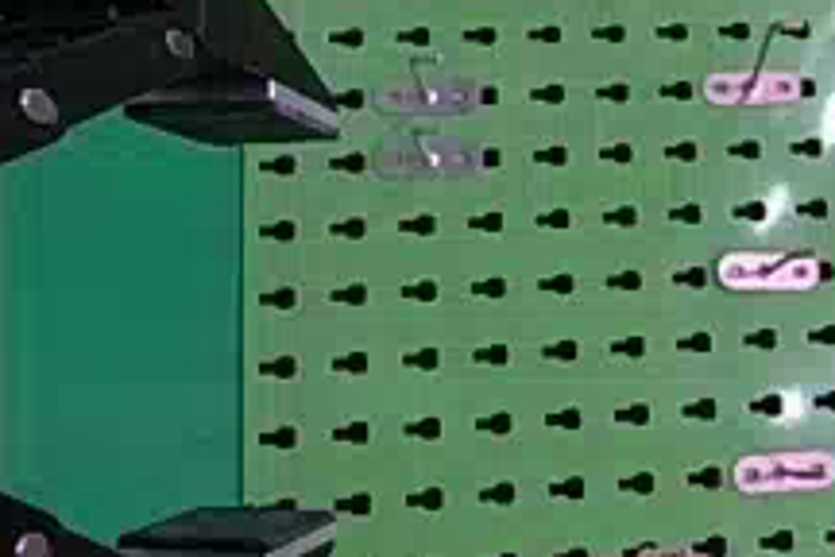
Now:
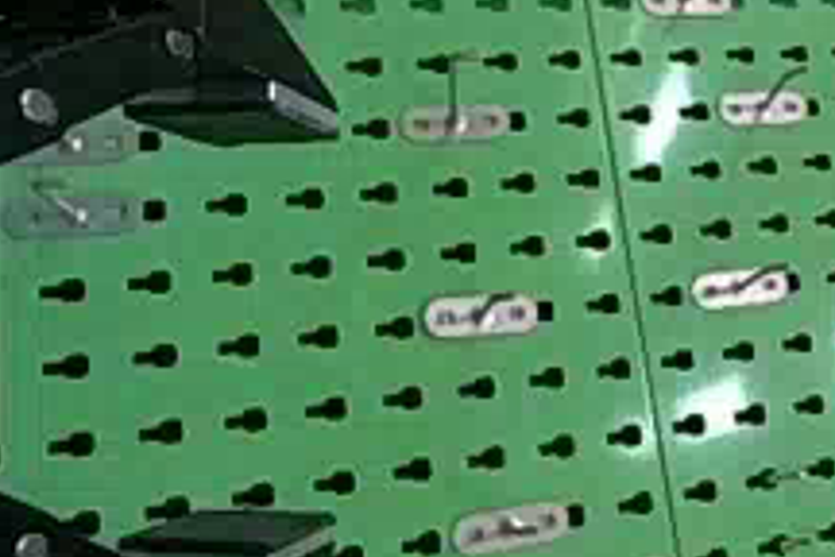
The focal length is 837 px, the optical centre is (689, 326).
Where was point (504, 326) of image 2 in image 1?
[788, 283]
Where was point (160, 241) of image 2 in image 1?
[494, 186]
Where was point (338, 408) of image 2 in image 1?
[637, 346]
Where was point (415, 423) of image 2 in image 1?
[704, 366]
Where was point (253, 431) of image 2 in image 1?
[565, 361]
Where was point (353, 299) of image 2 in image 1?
[654, 248]
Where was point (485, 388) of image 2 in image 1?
[767, 339]
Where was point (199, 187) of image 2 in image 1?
[529, 138]
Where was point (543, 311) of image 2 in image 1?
[824, 271]
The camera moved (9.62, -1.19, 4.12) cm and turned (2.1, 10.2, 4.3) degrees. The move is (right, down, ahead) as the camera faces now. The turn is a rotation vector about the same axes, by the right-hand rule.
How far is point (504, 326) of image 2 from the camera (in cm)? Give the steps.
Match in image 1: (788, 283)
Lens distortion: small
Corrected for the turn = (788, 283) rotated by (-2.1, -10.2, -4.3) degrees = (636, 312)
Parallax in x = 636 - 504 = 132 px
Pixels from centre = 636 - 689 = -53 px
Depth = (focal length · move right - pixels from centre · move ahead) / parallax = (837 · 9.62 - (-53) · 4.12) / 132 = (8051.94 - (-218.36)) / 132 = 8270.3 / 132 = 62.7 cm
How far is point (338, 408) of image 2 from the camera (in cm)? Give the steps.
Match in image 1: (637, 346)
Lens distortion: small
Corrected for the turn = (637, 346) rotated by (-2.1, -10.2, -4.3) degrees = (487, 387)
Parallax in x = 487 - 338 = 149 px
Pixels from centre = 487 - 689 = -202 px
Depth = (focal length · move right - pixels from centre · move ahead) / parallax = (837 · 9.62 - (-202) · 4.12) / 149 = (8051.94 - (-832.24)) / 149 = 8884.18 / 149 = 59.6 cm
